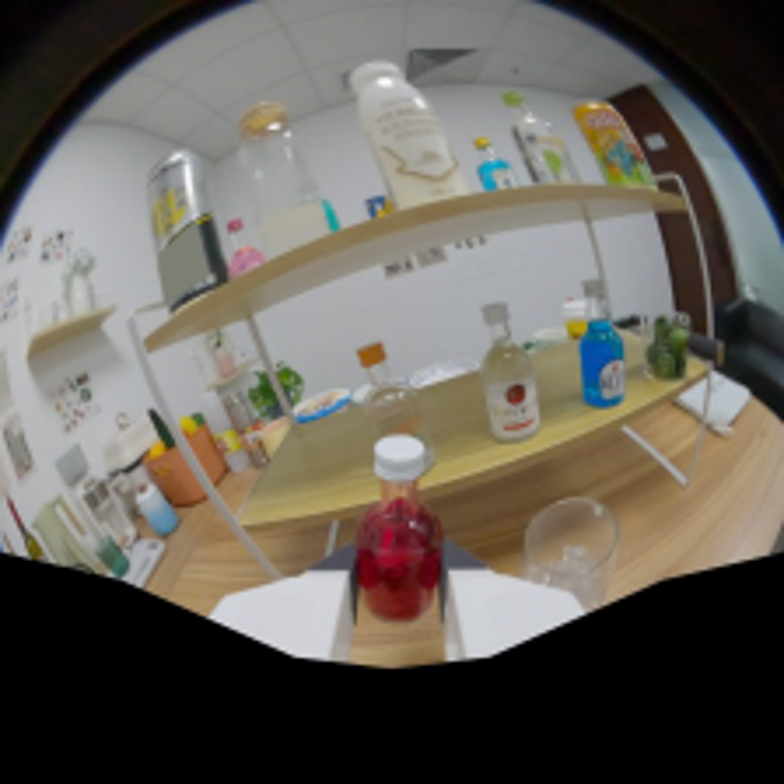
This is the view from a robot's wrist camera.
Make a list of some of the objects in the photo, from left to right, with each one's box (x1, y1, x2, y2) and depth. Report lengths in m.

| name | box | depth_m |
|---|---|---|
| blue bottle | [136, 483, 178, 536] | 0.473 |
| wooden two-tier shelf | [136, 186, 707, 578] | 0.267 |
| orange storage box | [144, 424, 228, 508] | 0.571 |
| black and silver can | [147, 150, 228, 312] | 0.158 |
| glass bottle with orange cap | [238, 102, 340, 259] | 0.158 |
| glass bottle with orange cap | [357, 343, 434, 472] | 0.196 |
| blue bottle | [476, 136, 518, 192] | 0.226 |
| white bottle | [480, 301, 539, 441] | 0.192 |
| clear drinking glass | [522, 497, 620, 612] | 0.182 |
| blue bottle | [581, 280, 626, 410] | 0.190 |

